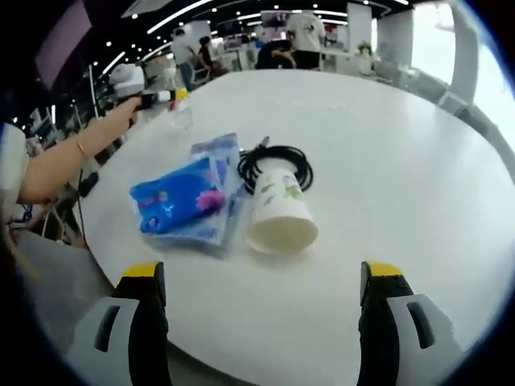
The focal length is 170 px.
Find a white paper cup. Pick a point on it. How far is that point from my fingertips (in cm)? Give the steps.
Where the fingertips would meet: pixel (275, 259), depth ~ 12.8 cm
White paper cup: pixel (283, 228), depth ~ 14.7 cm
Forward = object depth - fingertip depth = 14.7 - 12.8 = 1.9 cm
Right of the fingertips ~ 0.9 cm
Down from the fingertips ~ -2.1 cm
Distance = sqrt(forward**2 + right**2 + down**2) = sqrt(1.9**2 + 0.9**2 + (-2.1)**2) = 3.0 cm
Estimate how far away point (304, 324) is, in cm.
12.6
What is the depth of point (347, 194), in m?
0.221
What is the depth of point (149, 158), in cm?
35.8
